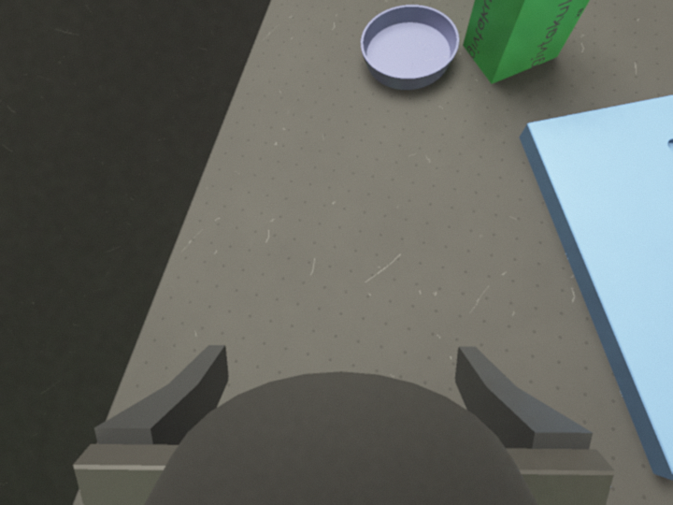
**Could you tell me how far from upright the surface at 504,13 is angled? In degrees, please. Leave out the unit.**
0

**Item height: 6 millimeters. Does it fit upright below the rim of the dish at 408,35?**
yes

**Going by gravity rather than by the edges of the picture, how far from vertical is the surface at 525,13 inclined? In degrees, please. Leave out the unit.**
0

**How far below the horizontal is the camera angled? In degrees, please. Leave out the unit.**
70

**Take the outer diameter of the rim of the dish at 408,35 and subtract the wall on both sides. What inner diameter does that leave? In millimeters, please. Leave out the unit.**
58

